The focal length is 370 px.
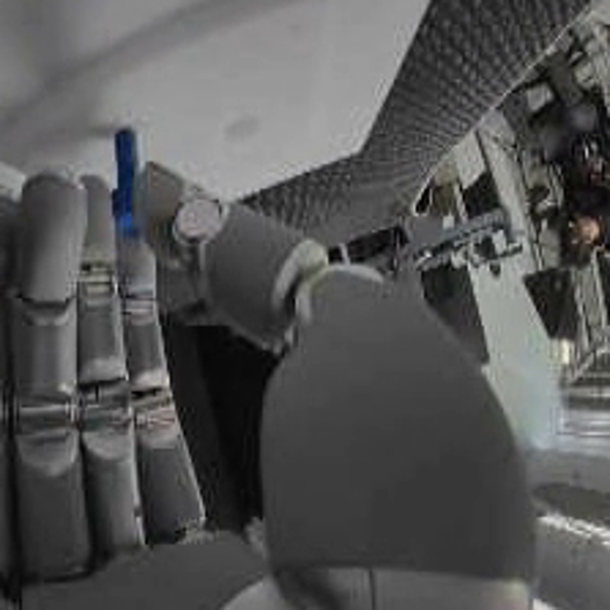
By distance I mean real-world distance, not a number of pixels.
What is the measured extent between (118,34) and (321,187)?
0.784ft

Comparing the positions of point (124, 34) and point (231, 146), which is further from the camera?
point (231, 146)

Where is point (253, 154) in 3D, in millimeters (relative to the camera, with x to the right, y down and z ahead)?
(-26, -64, 188)

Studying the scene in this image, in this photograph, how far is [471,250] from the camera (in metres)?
1.408

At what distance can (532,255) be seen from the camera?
2.689m

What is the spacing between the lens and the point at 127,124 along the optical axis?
113 millimetres

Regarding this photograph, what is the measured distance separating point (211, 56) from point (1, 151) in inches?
2.99

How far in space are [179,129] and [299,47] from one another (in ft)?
0.174

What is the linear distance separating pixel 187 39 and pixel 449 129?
257mm

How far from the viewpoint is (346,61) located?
5.64 inches

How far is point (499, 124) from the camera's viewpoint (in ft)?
7.986

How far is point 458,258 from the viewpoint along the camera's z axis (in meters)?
1.415

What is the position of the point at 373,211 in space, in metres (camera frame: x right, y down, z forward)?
(0.092, -0.097, 0.484)

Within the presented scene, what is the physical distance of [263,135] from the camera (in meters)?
0.174

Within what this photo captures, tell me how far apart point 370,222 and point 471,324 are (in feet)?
2.954

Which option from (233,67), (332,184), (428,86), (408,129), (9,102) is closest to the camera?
(9,102)

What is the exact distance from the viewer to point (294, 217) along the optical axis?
36.8cm

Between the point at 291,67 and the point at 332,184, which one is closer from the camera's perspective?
the point at 291,67

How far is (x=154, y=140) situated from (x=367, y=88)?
0.347 feet

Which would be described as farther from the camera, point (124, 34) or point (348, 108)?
point (348, 108)

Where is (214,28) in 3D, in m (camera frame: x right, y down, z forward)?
(-0.023, -0.065, 0.094)

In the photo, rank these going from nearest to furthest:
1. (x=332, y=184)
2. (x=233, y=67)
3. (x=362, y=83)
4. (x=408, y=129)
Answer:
(x=233, y=67), (x=362, y=83), (x=408, y=129), (x=332, y=184)

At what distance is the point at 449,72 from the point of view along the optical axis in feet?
0.643
